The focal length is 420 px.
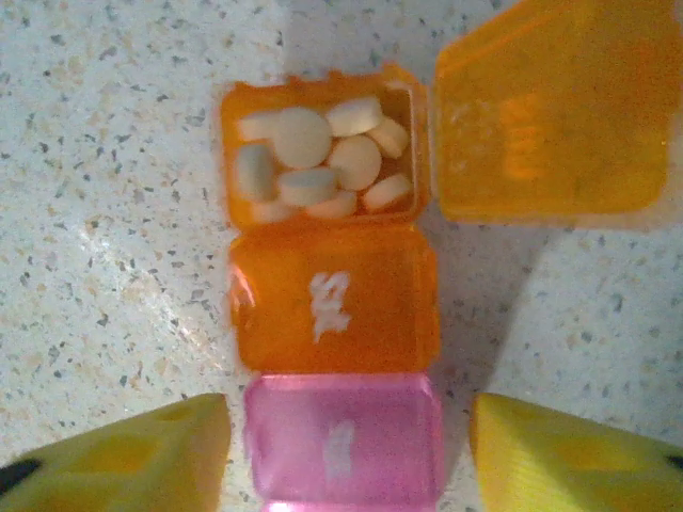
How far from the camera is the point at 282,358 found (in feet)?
0.233

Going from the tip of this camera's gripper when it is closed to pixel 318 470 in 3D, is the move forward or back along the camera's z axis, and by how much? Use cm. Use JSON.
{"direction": "back", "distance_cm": 2.0}

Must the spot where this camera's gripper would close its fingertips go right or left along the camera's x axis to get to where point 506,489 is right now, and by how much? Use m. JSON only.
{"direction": "right", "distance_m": 0.028}

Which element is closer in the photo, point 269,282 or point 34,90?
point 269,282

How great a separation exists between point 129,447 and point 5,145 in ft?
0.287

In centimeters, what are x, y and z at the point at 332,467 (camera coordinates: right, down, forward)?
(-0.2, 3.6, 7.3)

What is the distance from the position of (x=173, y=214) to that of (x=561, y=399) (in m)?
0.107

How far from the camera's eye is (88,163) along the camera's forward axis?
0.347 feet

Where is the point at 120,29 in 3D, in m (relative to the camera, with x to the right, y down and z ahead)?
(-0.054, -0.056, 0.101)

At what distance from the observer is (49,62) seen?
4.07 inches

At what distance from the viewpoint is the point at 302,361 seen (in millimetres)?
70

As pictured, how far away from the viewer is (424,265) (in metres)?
0.066

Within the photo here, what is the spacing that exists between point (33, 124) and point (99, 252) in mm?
36

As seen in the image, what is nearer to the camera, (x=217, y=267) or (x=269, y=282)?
(x=269, y=282)

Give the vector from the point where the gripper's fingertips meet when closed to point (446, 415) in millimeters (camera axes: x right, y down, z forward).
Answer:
(25, 5, 12)

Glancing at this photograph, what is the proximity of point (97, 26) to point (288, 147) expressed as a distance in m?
0.069

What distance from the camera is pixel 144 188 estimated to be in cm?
10.5

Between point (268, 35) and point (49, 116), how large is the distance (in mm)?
60

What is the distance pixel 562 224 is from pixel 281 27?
81 mm

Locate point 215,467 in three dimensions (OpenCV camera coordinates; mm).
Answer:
(-26, 42, 84)

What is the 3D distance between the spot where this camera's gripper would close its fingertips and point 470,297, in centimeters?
4.0

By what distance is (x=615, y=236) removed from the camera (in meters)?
0.097

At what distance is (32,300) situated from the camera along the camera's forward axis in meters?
0.111

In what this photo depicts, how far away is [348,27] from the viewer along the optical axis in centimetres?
9.7

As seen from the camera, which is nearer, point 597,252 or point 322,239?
point 322,239
